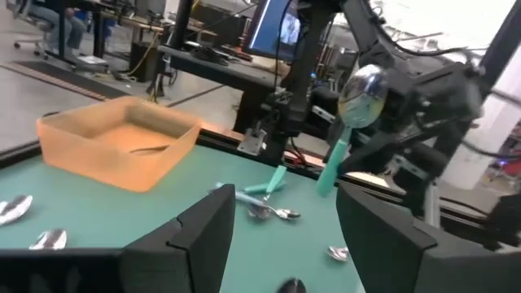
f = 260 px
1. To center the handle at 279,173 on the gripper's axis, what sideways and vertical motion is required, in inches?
right by 0.9in and down by 6.9in
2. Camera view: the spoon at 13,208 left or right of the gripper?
left
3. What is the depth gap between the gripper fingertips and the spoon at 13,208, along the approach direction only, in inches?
6.3in
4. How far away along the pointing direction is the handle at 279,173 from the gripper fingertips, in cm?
38.8cm
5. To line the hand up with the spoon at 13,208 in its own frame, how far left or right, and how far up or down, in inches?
left by 11.7in and down by 4.4in
